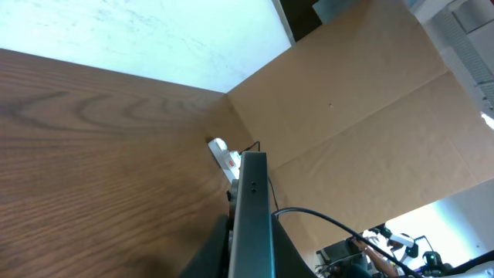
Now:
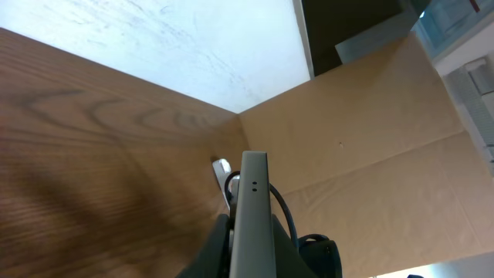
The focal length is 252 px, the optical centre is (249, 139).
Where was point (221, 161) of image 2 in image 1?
[217, 141]
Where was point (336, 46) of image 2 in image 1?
[314, 6]
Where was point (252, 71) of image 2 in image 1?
[231, 47]
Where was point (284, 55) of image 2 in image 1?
[259, 25]
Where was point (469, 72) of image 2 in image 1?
[453, 12]
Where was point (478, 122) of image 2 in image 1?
[467, 61]
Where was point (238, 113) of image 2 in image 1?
[226, 93]
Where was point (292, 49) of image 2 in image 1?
[266, 18]
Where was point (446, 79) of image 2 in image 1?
[430, 23]
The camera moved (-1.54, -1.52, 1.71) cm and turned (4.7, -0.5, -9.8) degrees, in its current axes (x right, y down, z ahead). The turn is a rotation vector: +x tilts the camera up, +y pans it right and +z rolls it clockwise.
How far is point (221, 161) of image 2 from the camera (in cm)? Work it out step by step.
Match in image 1: (217, 141)
Lens distortion: small
With the camera's turn undone = (217, 141) rotated by (-4.7, 0.5, 9.8) degrees = (217, 156)
Shift in y = 156 - 161 = -5 px, too small to triangulate
Estimated depth ≈ 71.0 cm
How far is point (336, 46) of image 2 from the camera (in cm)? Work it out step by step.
Match in image 1: (314, 6)
Lens distortion: small
With the camera's turn undone = (314, 6) rotated by (-4.7, 0.5, 9.8) degrees = (333, 44)
Shift in x = 333 - 336 = -3 px, too small to triangulate
Estimated depth ≈ 101.0 cm
